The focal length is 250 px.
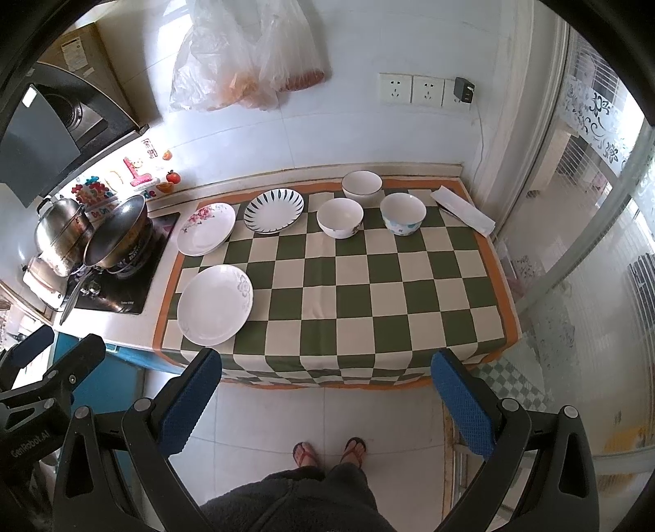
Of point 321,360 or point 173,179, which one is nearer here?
point 321,360

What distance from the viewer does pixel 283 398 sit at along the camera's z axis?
1149 mm

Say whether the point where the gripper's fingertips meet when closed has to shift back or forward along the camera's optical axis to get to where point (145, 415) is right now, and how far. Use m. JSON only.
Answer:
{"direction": "back", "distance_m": 0.072}

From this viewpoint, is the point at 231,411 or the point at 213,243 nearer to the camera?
the point at 213,243

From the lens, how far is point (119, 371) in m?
1.014

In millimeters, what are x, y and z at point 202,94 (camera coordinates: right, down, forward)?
(-268, -394, 394)

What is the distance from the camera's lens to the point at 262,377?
0.605 metres

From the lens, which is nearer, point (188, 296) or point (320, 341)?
point (320, 341)

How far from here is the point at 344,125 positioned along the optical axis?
2.029ft

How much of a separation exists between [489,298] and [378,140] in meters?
0.526

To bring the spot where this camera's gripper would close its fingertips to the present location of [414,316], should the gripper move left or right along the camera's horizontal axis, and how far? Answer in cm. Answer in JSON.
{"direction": "right", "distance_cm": 18.2}

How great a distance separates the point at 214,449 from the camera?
1.017m

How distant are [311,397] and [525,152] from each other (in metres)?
1.290

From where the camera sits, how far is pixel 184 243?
69.7cm

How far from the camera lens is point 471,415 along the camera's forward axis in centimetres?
6.8

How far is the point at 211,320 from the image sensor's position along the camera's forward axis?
55.4 cm

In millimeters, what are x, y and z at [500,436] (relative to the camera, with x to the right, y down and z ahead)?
(52, 48, 51)

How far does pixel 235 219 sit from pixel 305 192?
227 mm

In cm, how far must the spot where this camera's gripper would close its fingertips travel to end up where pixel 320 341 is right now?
38.5

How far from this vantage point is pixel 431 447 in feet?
3.054

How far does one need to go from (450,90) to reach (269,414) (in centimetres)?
147.2

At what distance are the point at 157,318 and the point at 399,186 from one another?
795 millimetres

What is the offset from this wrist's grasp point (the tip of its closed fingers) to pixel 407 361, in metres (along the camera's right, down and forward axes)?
(0.165, 0.136, 0.353)

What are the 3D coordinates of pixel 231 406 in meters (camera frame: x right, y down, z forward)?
(-0.496, 0.680, 1.141)

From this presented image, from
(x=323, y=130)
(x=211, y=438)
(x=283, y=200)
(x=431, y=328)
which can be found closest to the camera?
(x=431, y=328)

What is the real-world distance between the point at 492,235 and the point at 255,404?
1.277 m

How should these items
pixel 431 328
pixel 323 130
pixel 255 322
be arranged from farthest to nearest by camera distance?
pixel 323 130 → pixel 255 322 → pixel 431 328
